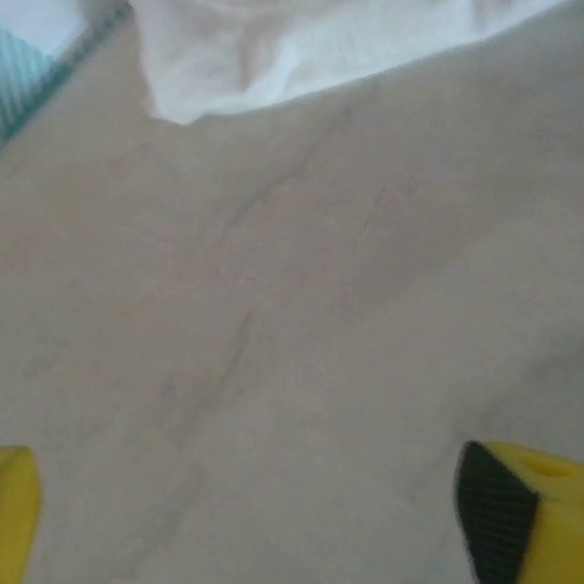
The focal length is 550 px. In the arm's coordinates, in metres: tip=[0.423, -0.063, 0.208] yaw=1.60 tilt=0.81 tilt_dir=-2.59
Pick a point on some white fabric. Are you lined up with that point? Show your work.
White fabric: at (261, 16)
Where the gripper would land if lowered straight down: (441, 415)
Offset right in the picture ≈ -0.076 m
Offset up in the picture ≈ 0.226 m
Picture right, in the arm's axes = (cos(yaw), sin(yaw)) = (cos(1.60), sin(1.60)) = (-0.029, 1.000)
Picture up, in the arm's axes = (-sin(yaw), cos(yaw)) = (-1.000, -0.029)
Move = offset right × picture right + offset up × picture up = -0.076 × (-0.029, 1.000) + 0.226 × (-1.000, -0.029) = (-0.224, -0.083) m
New position = tip + move = (0.423, -0.063) + (-0.224, -0.083) = (0.199, -0.146) m
Distance to move = √((-0.224)² + (-0.083)²) = 0.239 m
Lined up (within 0.02 m)? 0.239 ≥ 0.02, so no
